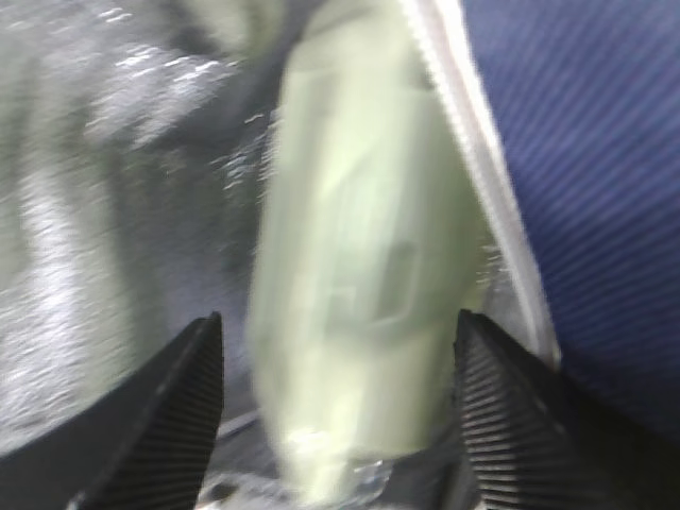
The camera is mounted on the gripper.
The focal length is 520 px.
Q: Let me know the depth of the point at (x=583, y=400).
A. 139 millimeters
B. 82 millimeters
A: B. 82 millimeters
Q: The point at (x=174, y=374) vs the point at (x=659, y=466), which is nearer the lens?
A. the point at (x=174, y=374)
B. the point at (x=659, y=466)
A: B. the point at (x=659, y=466)
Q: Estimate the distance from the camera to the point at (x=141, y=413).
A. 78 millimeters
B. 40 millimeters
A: A. 78 millimeters
